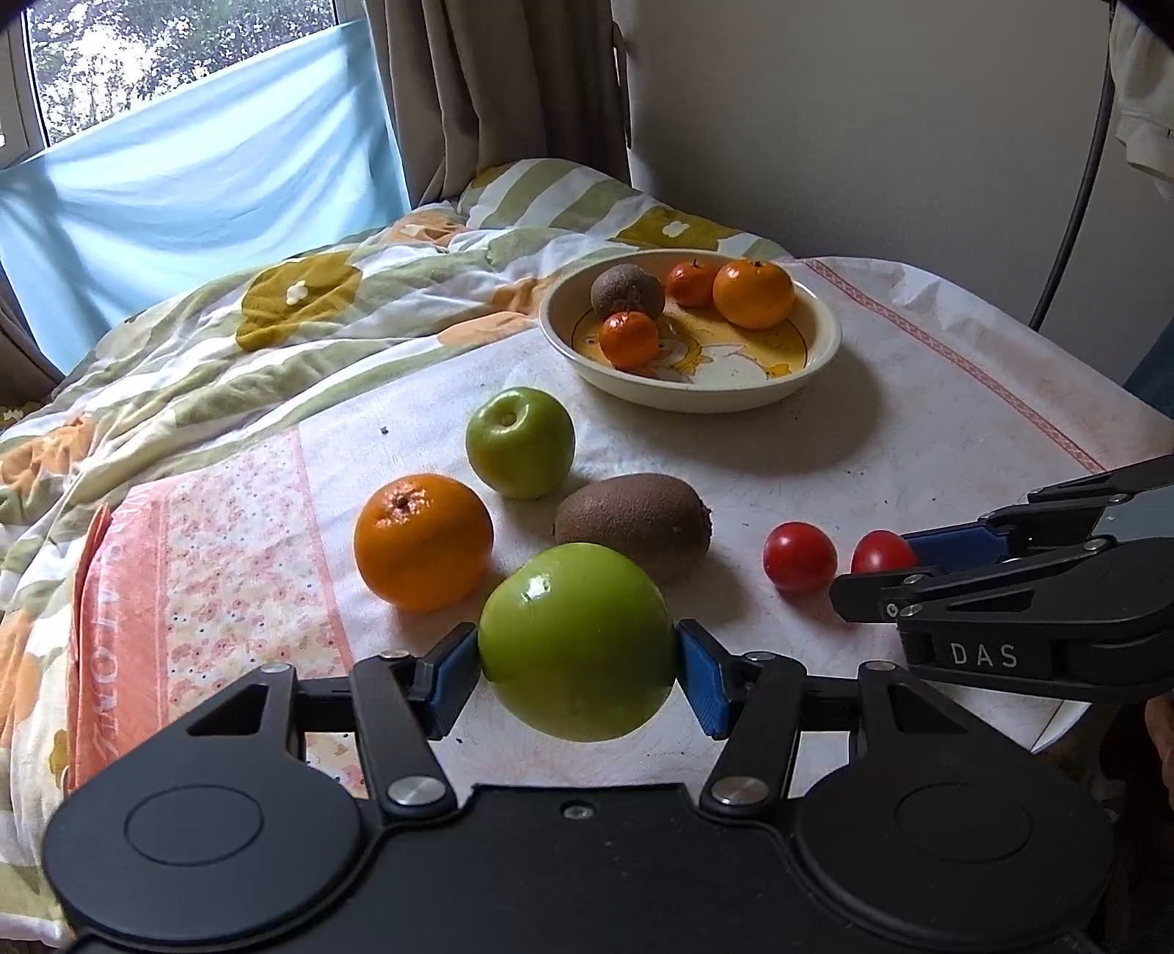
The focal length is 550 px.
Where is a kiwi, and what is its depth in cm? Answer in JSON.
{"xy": [635, 523], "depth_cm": 21.9}
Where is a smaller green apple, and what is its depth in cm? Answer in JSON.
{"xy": [519, 442], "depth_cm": 24.7}
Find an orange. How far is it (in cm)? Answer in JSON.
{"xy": [754, 293], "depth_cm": 33.4}
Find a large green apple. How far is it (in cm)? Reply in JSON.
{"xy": [577, 641], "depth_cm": 12.3}
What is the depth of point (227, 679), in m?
0.212
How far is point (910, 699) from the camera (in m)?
0.082
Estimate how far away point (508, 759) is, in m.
0.189
